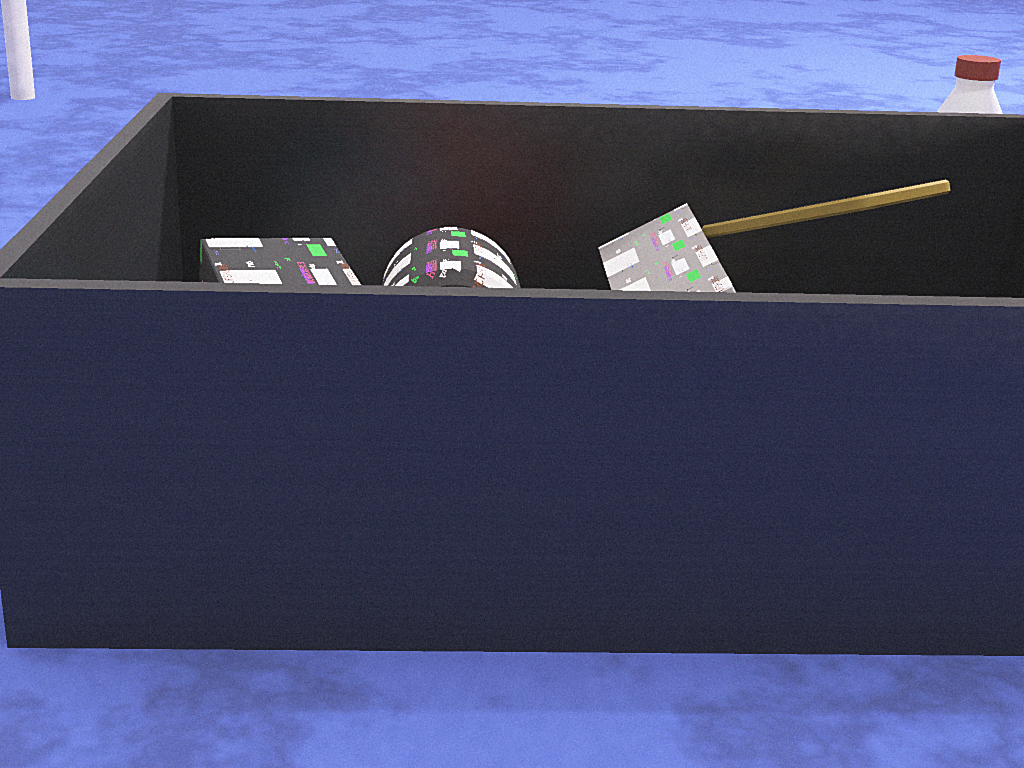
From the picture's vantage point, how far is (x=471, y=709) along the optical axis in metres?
0.603

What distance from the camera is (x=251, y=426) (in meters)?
0.597

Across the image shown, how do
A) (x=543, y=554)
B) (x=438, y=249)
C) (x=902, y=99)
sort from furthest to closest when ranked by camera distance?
1. (x=902, y=99)
2. (x=438, y=249)
3. (x=543, y=554)

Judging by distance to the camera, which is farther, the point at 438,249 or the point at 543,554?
the point at 438,249

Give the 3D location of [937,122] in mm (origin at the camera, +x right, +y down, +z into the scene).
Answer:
(285, -175, 953)

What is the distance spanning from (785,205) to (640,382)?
0.417 meters

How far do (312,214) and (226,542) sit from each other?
391 mm

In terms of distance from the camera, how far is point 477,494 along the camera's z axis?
613 mm

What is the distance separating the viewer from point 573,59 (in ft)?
6.917

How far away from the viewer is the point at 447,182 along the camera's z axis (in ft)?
3.140

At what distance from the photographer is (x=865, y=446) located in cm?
61.1

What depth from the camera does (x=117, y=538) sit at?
0.615m

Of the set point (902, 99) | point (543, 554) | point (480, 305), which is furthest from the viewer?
point (902, 99)

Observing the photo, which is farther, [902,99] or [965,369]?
[902,99]

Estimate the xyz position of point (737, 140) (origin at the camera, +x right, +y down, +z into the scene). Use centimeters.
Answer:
(15.1, -16.3, 95.3)

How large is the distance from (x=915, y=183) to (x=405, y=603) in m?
0.521

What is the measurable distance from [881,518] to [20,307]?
1.232 ft

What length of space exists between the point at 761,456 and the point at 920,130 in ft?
1.418

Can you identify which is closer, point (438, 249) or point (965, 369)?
point (965, 369)

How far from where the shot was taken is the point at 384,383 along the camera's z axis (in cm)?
59.2

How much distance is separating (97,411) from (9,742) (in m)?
0.138

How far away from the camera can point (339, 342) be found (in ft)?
1.916

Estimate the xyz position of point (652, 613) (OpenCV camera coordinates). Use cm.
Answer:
(6.3, 10.3, 63.9)
